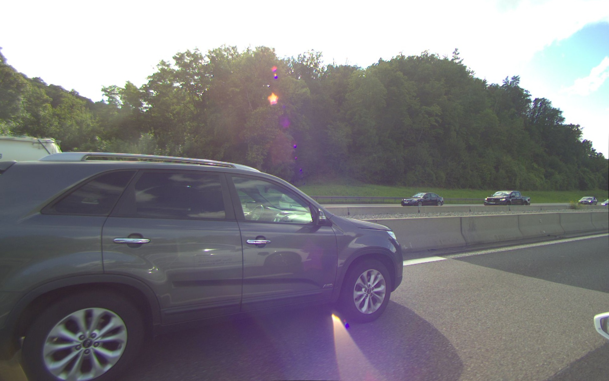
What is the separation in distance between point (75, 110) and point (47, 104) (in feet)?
9.13

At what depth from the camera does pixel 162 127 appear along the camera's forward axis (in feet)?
175

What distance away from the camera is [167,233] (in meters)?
2.52

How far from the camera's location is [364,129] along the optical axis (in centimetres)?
5980

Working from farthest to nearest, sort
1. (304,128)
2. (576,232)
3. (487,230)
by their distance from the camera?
(304,128)
(576,232)
(487,230)

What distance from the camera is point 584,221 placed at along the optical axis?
14.8 meters

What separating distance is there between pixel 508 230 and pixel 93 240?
1228cm

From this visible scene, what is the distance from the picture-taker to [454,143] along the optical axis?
7272cm

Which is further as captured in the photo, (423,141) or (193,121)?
(423,141)

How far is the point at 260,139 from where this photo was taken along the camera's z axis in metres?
43.9

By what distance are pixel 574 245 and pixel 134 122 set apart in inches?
2114

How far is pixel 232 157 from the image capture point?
4538cm

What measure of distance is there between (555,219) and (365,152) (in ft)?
159

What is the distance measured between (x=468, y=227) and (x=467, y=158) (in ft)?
248

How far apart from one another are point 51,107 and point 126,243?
49.7 meters

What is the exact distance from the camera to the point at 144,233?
2460 mm

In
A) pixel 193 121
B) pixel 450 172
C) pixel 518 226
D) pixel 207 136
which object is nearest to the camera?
pixel 518 226

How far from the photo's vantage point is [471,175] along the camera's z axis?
73829 mm

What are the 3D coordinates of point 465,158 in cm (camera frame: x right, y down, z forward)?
(3770, -785, 7432)

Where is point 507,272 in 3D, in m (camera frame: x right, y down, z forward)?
(3.88, 1.47, 6.03)

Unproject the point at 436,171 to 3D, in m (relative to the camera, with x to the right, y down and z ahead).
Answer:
(27.98, -4.40, 67.58)

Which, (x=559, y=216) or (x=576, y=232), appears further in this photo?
(x=559, y=216)

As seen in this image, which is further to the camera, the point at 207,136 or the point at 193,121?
the point at 193,121
